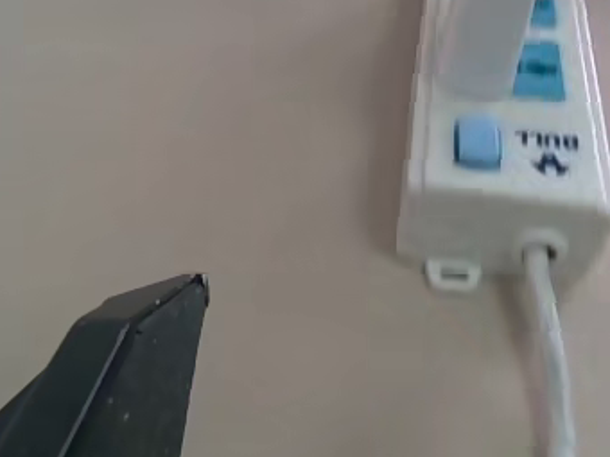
### Estimate the distance between the camera and the spot at (x=503, y=172).
A) 30.5 centimetres B) 19.1 centimetres C) 12.0 centimetres
B

### Is the spot at (x=533, y=63) nearer to the camera than the spot at (x=551, y=431), or the other way round?
A) the spot at (x=551, y=431) B) the spot at (x=533, y=63)
A

### the spot at (x=239, y=233) or the spot at (x=237, y=103) nearer to camera
A) the spot at (x=239, y=233) B) the spot at (x=237, y=103)
A

